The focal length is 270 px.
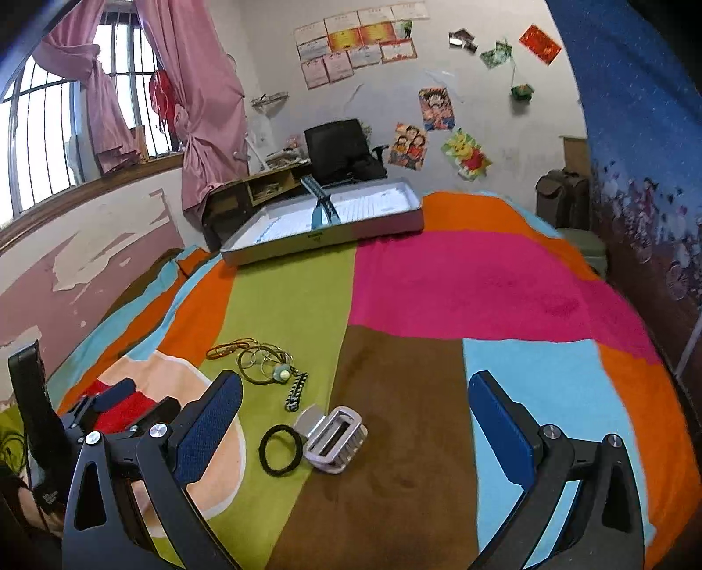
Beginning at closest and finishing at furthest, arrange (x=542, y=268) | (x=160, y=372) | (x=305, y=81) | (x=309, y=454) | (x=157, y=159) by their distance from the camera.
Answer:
(x=309, y=454), (x=542, y=268), (x=160, y=372), (x=157, y=159), (x=305, y=81)

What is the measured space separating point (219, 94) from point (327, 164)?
941mm

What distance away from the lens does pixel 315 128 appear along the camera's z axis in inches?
70.14

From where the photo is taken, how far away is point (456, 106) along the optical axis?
1.588m

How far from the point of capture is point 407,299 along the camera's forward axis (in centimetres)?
32.6

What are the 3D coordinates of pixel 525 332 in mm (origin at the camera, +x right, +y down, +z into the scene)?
(196, 41, 259)

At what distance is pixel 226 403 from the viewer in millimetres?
88

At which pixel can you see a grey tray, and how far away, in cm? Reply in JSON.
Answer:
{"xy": [325, 239], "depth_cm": 39.0}

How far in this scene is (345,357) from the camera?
0.965 ft

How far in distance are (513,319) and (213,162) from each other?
1676 millimetres

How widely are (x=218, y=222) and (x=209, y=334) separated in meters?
1.092

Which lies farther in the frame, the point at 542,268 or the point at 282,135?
the point at 282,135

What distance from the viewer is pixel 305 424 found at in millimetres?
215

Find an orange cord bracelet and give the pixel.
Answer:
(229, 347)

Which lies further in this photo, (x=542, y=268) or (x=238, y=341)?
(x=238, y=341)

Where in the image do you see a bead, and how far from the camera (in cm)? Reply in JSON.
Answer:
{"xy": [282, 374], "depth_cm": 30.1}

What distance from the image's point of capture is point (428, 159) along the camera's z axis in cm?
188.2

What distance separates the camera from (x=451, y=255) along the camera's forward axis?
0.340 metres

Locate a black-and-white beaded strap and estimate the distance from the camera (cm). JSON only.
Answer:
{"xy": [296, 390], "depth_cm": 28.6}

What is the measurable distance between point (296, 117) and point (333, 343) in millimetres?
2271

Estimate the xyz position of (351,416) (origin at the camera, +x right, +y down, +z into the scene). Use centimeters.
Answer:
(-0.1, 10.5, 21.9)

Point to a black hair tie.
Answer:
[281,450]
